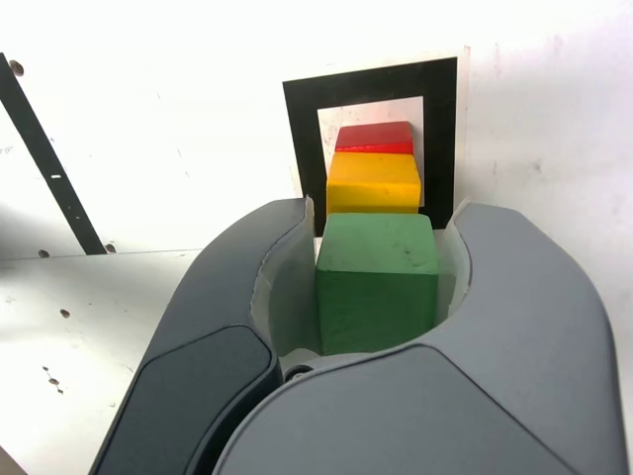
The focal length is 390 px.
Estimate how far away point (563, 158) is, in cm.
22.4
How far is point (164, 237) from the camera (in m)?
0.294
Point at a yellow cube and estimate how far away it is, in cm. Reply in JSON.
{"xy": [366, 182], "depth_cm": 16.8}
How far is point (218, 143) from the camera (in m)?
0.249
